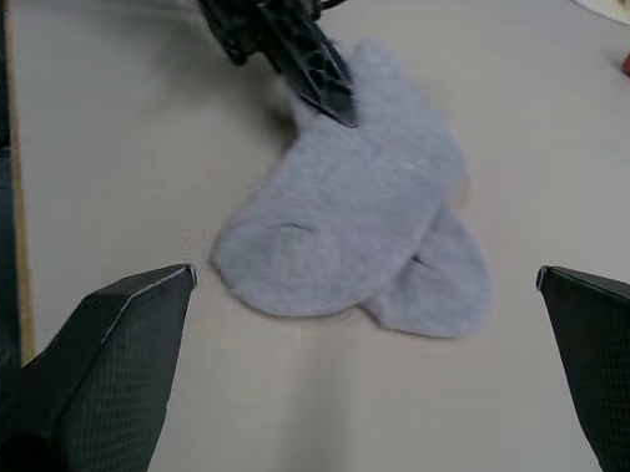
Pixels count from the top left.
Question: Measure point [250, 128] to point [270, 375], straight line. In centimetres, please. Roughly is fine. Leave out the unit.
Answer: 14

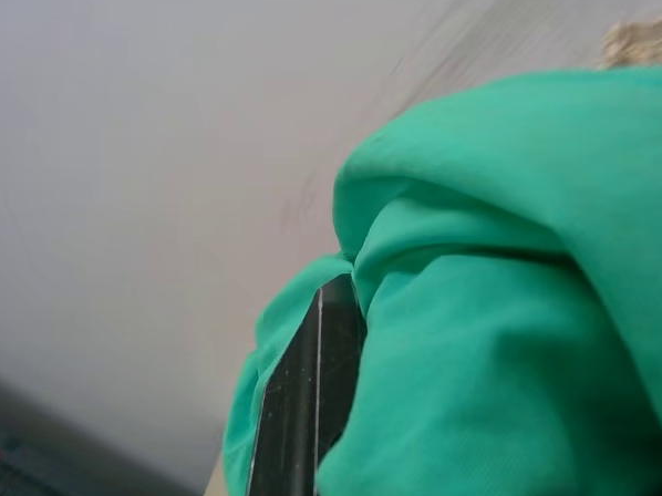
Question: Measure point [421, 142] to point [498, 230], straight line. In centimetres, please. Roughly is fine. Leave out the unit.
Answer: 2

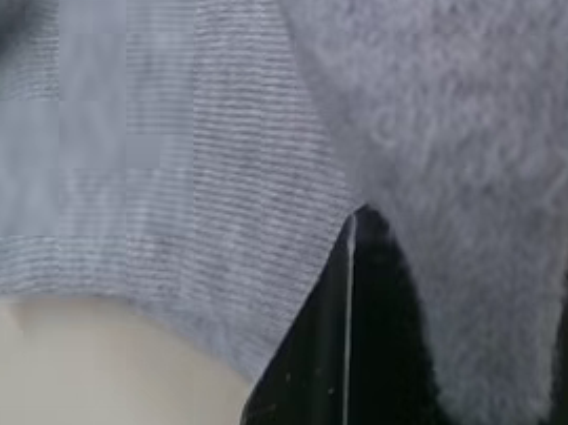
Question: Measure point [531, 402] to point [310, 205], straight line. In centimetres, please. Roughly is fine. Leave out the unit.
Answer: 5

